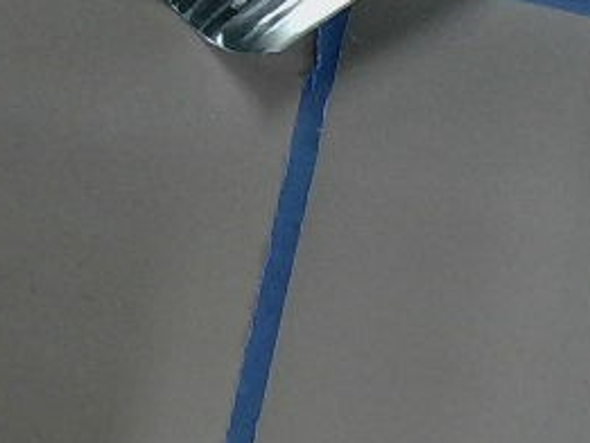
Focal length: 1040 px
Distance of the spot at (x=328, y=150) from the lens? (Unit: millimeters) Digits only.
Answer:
368
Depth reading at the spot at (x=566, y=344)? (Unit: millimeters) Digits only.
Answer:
364
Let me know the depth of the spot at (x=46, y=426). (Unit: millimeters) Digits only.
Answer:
365
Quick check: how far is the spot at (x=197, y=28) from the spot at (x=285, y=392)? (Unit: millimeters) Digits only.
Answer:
128
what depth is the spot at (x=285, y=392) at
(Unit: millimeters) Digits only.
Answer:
365
